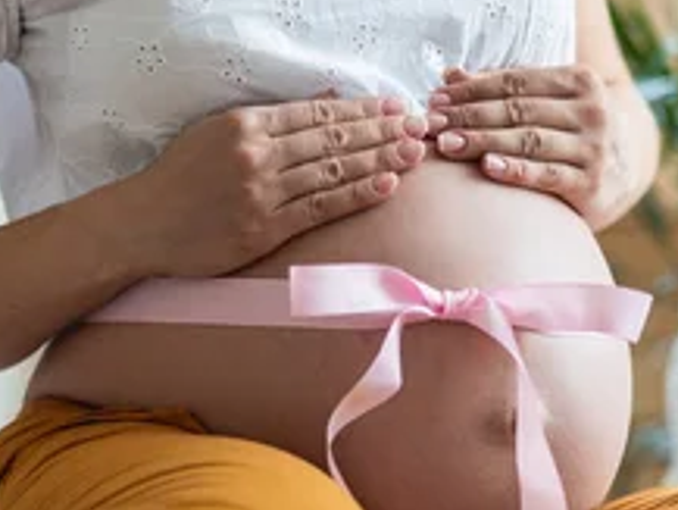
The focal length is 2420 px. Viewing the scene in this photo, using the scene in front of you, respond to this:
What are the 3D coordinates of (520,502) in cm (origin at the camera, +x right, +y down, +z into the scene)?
(9, 12, 122)

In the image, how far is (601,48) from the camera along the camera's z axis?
1.51 meters

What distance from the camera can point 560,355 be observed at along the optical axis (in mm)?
1267

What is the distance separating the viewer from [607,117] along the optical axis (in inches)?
53.6

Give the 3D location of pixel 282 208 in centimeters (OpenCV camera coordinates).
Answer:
(-3, -2, 123)

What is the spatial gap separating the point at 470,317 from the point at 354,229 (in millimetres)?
78

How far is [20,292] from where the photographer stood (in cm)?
125

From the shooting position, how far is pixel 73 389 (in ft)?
4.21

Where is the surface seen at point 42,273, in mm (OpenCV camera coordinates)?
(-150, 10, 1244)

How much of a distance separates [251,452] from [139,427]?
10 centimetres

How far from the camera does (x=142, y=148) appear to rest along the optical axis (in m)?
1.29

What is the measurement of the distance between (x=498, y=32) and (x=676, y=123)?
1.23 m

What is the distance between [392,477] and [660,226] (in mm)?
1431

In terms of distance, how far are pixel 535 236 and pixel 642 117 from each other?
0.71 ft

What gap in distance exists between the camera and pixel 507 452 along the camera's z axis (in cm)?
123

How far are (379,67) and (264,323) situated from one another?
0.16 m

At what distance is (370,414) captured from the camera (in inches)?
48.2

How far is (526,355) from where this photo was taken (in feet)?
4.11
